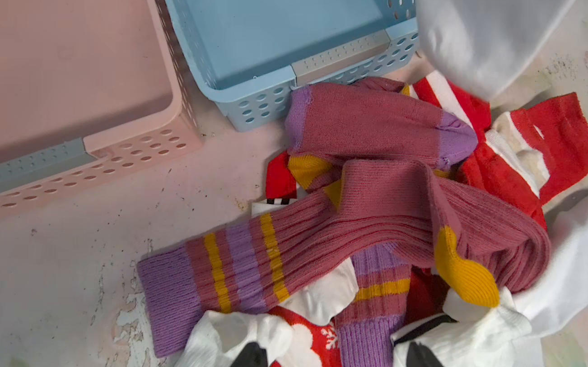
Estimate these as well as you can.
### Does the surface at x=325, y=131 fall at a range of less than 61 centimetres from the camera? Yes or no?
yes

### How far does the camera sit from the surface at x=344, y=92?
roughly 24.9 centimetres

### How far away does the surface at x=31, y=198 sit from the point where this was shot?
roughly 27.5 centimetres

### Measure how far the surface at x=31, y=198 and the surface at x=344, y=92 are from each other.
roughly 26.3 centimetres

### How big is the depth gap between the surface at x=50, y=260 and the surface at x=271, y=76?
roughly 6.4 centimetres

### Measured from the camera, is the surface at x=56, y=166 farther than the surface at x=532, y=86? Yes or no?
no

